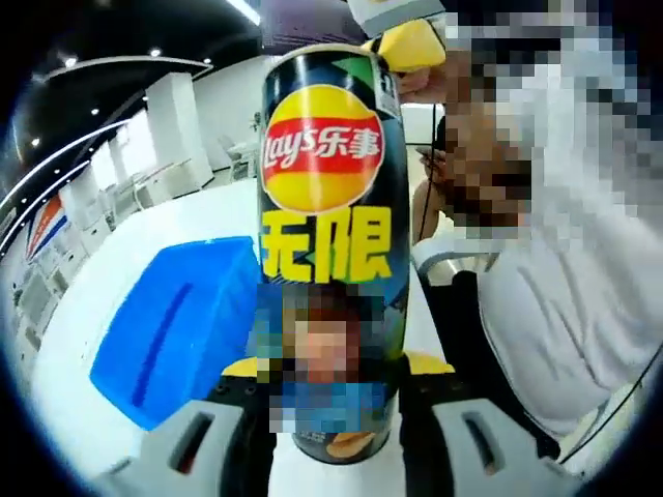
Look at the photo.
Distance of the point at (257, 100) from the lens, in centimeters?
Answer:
329.3 centimeters
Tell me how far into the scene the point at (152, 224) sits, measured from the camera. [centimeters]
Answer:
54.1 centimeters
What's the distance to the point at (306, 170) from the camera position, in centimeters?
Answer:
6.2 centimeters
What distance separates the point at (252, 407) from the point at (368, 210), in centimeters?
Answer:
7.7 centimeters
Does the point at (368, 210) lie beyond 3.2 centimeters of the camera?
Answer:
yes
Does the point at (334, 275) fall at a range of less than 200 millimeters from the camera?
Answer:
yes
